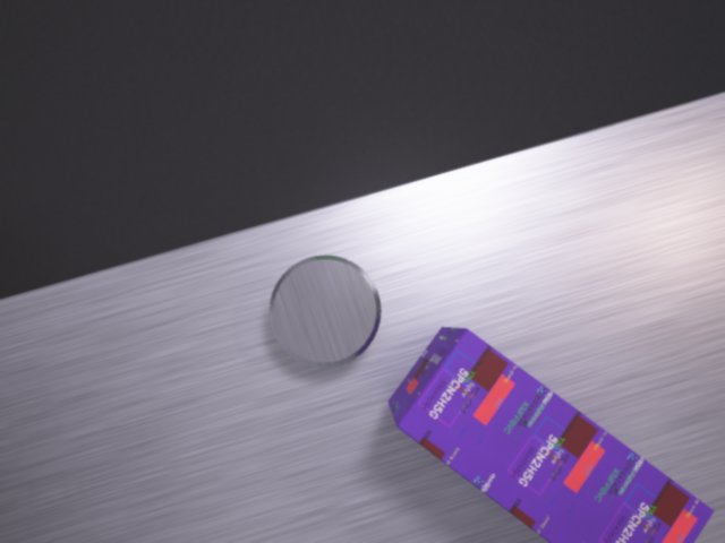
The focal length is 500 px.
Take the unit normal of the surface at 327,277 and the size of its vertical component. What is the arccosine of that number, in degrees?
0°
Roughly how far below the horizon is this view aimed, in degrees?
84°
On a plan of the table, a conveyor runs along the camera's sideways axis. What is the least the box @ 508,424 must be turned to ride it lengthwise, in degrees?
37°
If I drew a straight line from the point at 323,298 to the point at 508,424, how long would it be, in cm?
15.6 cm
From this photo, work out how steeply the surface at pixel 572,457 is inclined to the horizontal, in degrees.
0°
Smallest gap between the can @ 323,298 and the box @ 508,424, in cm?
3.9 cm
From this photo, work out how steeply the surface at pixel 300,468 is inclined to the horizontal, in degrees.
0°
